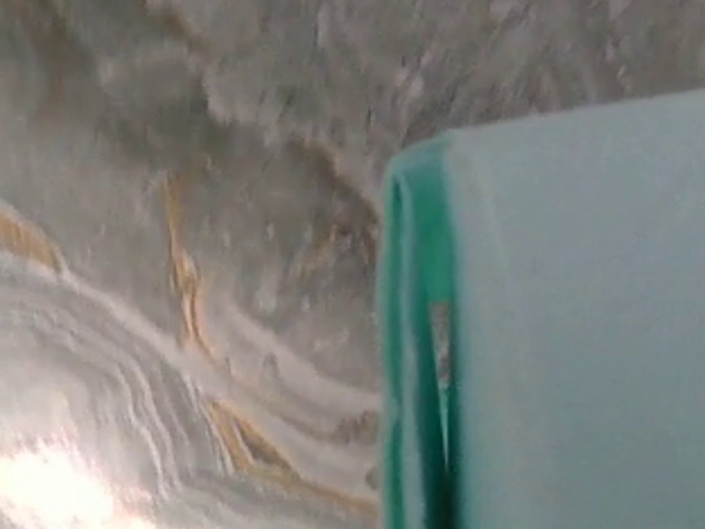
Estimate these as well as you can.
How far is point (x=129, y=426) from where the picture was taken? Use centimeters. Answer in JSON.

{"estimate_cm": 14}

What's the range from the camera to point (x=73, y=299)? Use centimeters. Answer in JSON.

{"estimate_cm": 13}

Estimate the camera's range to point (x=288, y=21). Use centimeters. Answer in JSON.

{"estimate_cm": 13}

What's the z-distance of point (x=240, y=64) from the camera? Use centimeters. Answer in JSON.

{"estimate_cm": 13}

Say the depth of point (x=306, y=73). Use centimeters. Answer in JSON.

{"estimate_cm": 13}

